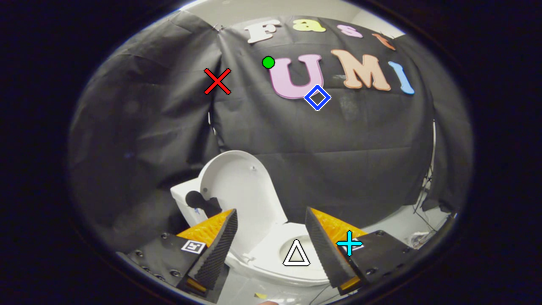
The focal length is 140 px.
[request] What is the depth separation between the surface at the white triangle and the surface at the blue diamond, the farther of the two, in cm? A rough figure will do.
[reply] 15 cm
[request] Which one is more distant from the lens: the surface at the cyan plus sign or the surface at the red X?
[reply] the surface at the red X
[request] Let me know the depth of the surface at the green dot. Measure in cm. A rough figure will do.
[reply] 59 cm
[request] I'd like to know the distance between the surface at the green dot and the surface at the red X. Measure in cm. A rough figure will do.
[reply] 32 cm
